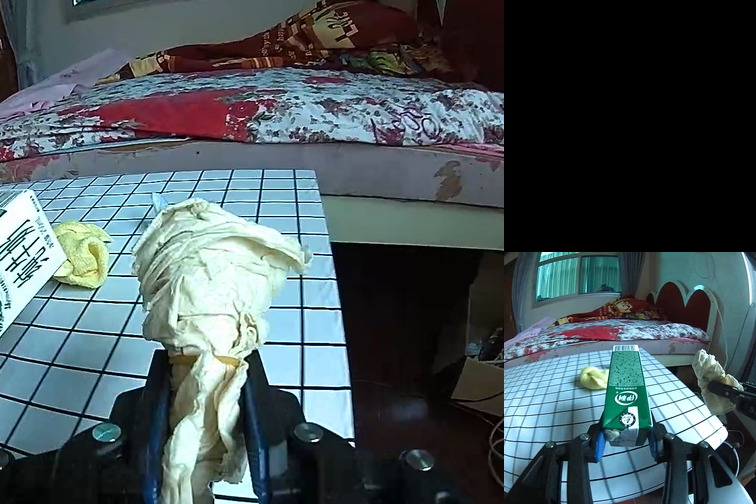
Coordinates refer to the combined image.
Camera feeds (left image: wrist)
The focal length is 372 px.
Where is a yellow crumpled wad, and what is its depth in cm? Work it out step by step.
Position in the image: (81, 258)
Opposite edges: (78, 287), (82, 222)
Apparent span = sqrt((82 - 78)^2 + (287 - 222)^2) = 65 px
Actual span: about 5.8 cm
Distance from the camera = focal length * actual span / apparent span = 372 * 5.8 / 65 = 33.2 cm
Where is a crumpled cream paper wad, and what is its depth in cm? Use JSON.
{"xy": [211, 286], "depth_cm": 10.4}
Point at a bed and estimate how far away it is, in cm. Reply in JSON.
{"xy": [259, 116], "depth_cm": 57.3}
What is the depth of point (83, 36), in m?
1.79
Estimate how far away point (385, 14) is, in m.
1.01
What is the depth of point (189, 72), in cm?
124.4
